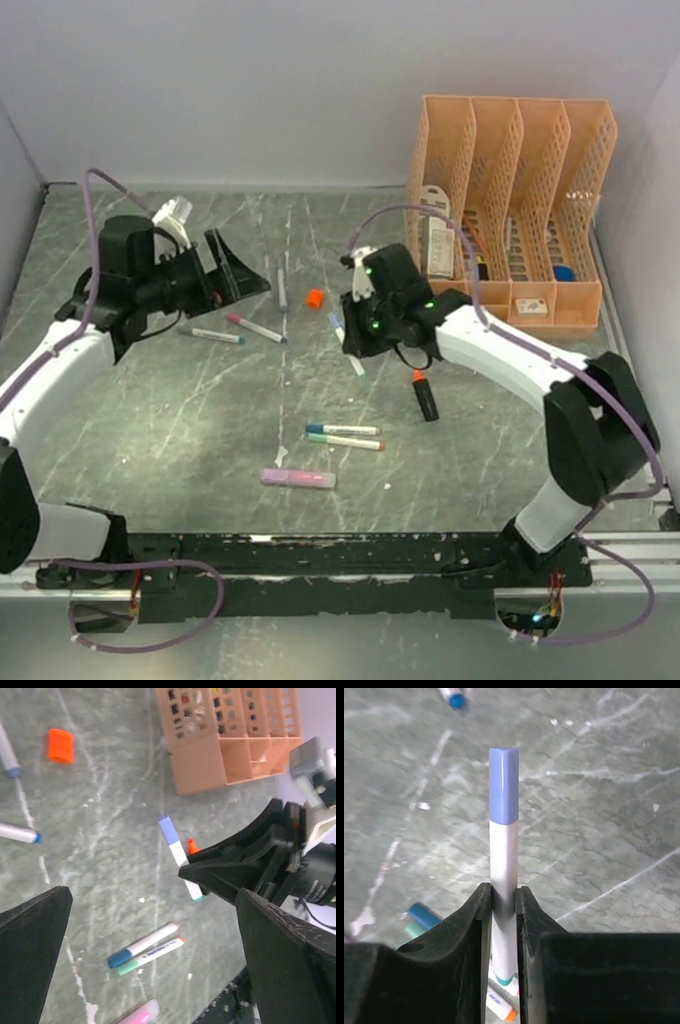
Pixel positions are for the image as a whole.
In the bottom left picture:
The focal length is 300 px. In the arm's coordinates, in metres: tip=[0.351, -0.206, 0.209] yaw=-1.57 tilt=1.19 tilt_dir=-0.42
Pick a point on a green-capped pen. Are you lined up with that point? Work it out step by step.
Green-capped pen: pixel (150, 956)
Spot straight below the gripper: (8, 892)
Error right in the image ≈ 0.184 m
Error up in the image ≈ -0.083 m
Image right, in the arm's axes = (cos(yaw), sin(yaw)) = (cos(-1.57), sin(-1.57)) = (0.001, -1.000)
Image up, in the arm's axes = (-sin(yaw), cos(yaw)) = (1.000, 0.001)
Move = error right · image right + error up · image up = 0.184 · (0.001, -1.000) + (-0.083) · (1.000, 0.001) = (-0.083, -0.184) m
Target = tip + move = (0.351, -0.206) + (-0.083, -0.184) = (0.268, -0.390) m
Distance to move = √((-0.083)² + (-0.184)²) = 0.202 m
Lined up (within 0.02 m)? 0.202 ≥ 0.02, so no
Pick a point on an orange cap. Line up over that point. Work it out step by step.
Orange cap: pixel (59, 745)
Spot straight below the gripper: (8, 892)
Error right in the image ≈ 0.034 m
Error up in the image ≈ 0.156 m
Image right, in the arm's axes = (cos(yaw), sin(yaw)) = (cos(-1.57), sin(-1.57)) = (0.001, -1.000)
Image up, in the arm's axes = (-sin(yaw), cos(yaw)) = (1.000, 0.001)
Move = error right · image right + error up · image up = 0.034 · (0.001, -1.000) + 0.156 · (1.000, 0.001) = (0.156, -0.034) m
Target = tip + move = (0.351, -0.206) + (0.156, -0.034) = (0.507, -0.240) m
Distance to move = √(0.156² + (-0.034)²) = 0.160 m
Lined up to begin with (within 0.02 m)? 0.160 ≥ 0.02, so no
